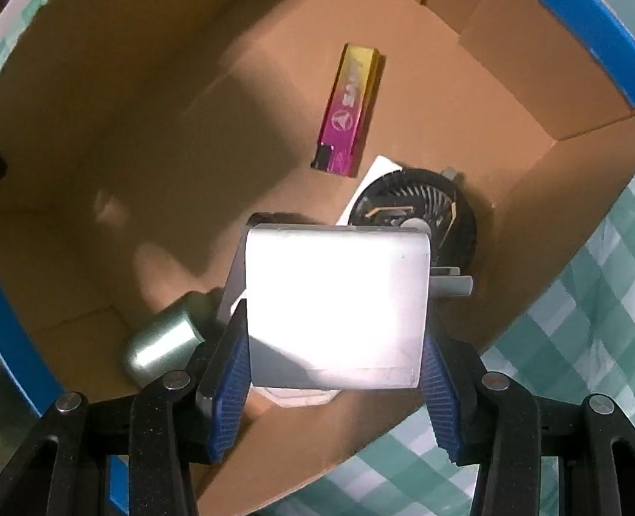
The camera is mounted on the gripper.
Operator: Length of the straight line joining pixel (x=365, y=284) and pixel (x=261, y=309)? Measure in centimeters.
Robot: I'd say 2.9 cm.
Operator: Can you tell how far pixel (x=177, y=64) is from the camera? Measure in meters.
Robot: 0.215 m from the camera.
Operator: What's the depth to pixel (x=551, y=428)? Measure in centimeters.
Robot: Around 6.5 cm.
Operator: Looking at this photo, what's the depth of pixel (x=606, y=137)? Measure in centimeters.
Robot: About 12.9 cm from the camera.
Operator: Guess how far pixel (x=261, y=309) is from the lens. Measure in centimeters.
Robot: Estimated at 10.4 cm.
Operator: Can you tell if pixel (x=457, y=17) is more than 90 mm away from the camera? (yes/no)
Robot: Yes
